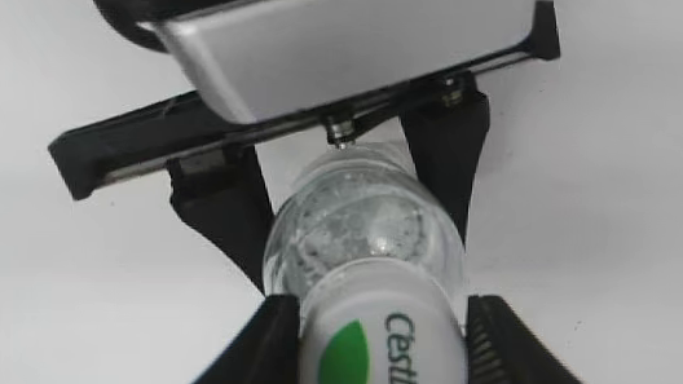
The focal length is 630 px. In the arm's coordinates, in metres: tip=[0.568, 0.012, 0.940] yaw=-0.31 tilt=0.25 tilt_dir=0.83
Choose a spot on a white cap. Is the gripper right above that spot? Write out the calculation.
White cap: at (382, 371)
Going straight down, the gripper lands at: (385, 344)
Gap right in the picture ≈ -0.002 m
Gap up in the picture ≈ 0.000 m
Picture right, in the arm's axes = (cos(yaw), sin(yaw)) = (cos(-0.31), sin(-0.31)) = (0.952, -0.305)
Picture up, in the arm's axes = (-sin(yaw), cos(yaw)) = (0.305, 0.952)
Move = gap right × picture right + gap up × picture up = -0.002 × (0.952, -0.305) + 0.000 × (0.305, 0.952) = (-0.002, 0.001) m
Target = tip + move = (0.568, 0.012) + (-0.002, 0.001) = (0.566, 0.013) m
Length of the move = √((-0.002)² + 0.001²) = 0.002 m
Lined up (within 0.02 m)? 0.002 < 0.02, so yes
